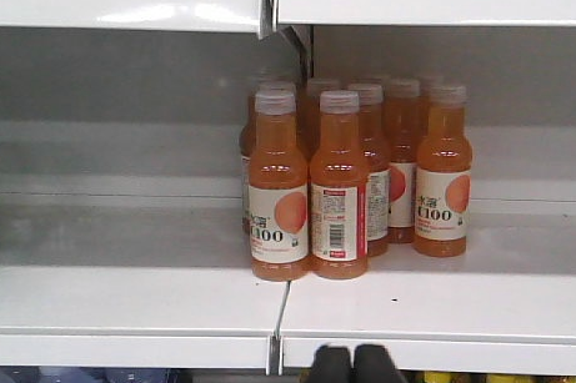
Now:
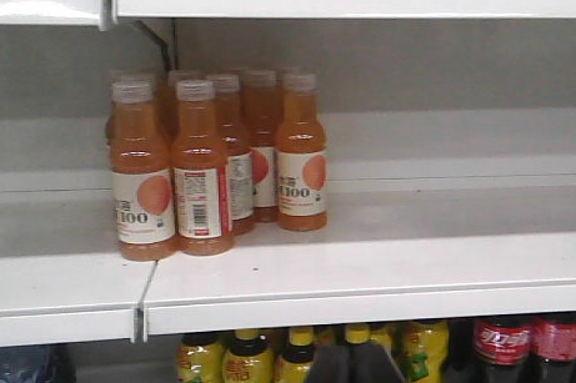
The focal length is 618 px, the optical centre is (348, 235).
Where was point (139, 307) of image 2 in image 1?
[275, 336]
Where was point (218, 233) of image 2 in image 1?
[353, 257]
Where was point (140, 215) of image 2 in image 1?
[276, 232]
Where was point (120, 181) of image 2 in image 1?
[257, 196]
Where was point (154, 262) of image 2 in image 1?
[286, 283]
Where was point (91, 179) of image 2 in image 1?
[222, 187]
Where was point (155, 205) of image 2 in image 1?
[291, 223]
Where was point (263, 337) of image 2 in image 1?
hidden
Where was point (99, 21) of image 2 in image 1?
[258, 28]
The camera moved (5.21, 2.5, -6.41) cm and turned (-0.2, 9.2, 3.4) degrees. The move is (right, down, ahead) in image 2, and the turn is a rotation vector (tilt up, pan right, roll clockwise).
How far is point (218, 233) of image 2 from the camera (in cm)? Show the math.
Match in image 1: (353, 257)
Lens distortion: small
Without the rotation = (353, 257) rotated by (0.2, -9.2, -3.4) degrees = (254, 258)
Parallax in x = 254 − 218 = 36 px
Pixels from centre = 254 − 348 = -94 px
Depth = (focal length × move right − pixels from centre × move ahead) ÷ parallax = (618 × 5.21 − (-94) × (-6.41)) ÷ 36 = (3219.78 − 602.54) ÷ 36 = 2617.24 ÷ 36 = 72.7 cm
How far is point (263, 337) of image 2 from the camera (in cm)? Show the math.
Match in image 1: hidden, so can't triangulate
Depth ≈ 77.0 cm
